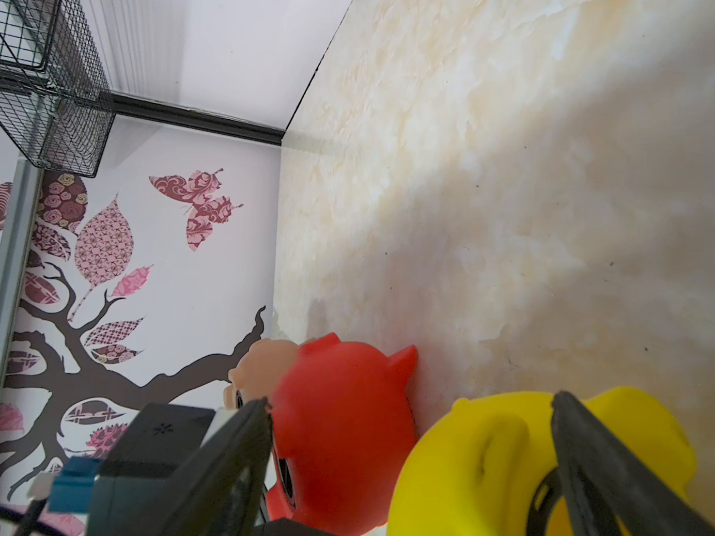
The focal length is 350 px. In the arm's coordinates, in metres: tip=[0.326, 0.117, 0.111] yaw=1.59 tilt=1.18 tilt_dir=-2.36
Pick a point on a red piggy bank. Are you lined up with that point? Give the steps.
Red piggy bank: pixel (344, 423)
Where the gripper would land, going straight down: (620, 388)
Gap right in the image ≈ -0.138 m
Gap up in the image ≈ -0.033 m
Image right, in the arm's axes = (cos(yaw), sin(yaw)) = (cos(1.59), sin(1.59)) = (-0.019, 1.000)
Image up, in the arm's axes = (-sin(yaw), cos(yaw)) = (-1.000, -0.019)
Move = gap right * image right + gap up * image up = -0.138 * (-0.019, 1.000) + (-0.033) * (-1.000, -0.019) = (0.036, -0.137) m
New position = tip + move = (0.326, 0.117) + (0.036, -0.137) = (0.362, -0.020) m
Length of the move = sqrt(0.036^2 + (-0.137)^2) = 0.142 m
Lined up (within 0.02 m)? 0.142 >= 0.02, so no
